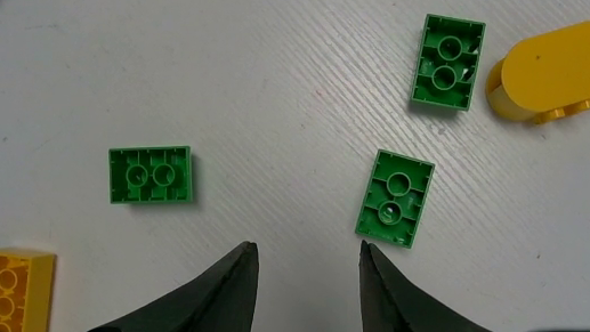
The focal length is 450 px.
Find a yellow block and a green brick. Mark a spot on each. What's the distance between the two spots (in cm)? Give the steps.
Yellow block: pixel (560, 71), depth ≈ 22.5 cm
Green brick: pixel (395, 199), depth ≈ 24.5 cm
Gap in the image plane ≈ 10.4 cm
Depth gap = 24.5 - 22.5 = 2.0 cm
Distance = sqrt(gap in the image plane^2 + depth gap^2) = sqrt(10.4^2 + 2.0^2) = 10.6 cm
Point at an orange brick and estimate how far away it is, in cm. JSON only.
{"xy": [10, 293], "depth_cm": 26.5}
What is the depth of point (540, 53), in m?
0.23
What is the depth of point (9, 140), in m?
0.28
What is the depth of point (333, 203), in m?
0.27
